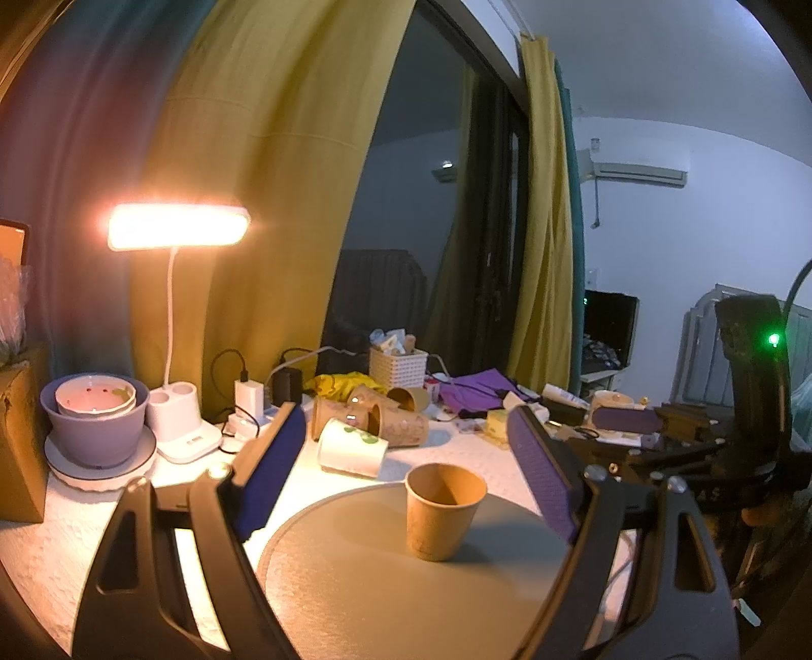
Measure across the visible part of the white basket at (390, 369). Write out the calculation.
Actual size: about 12.1 cm
Edge pixels: (369, 367), (425, 370)
Size in pixels = sqrt((425 - 369)^2 + (370 - 367)^2) = 56 px
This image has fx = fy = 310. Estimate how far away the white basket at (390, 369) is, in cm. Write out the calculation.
Depth = focal length * actual size / size in pixels = 310 * 12.1 / 56 = 67.0 cm
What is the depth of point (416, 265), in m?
1.13
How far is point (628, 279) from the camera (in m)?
1.73
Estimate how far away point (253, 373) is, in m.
0.47
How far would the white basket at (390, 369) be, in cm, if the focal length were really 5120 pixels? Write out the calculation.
Depth = focal length * actual size / size in pixels = 5120 * 12.1 / 56 = 1106.3 cm
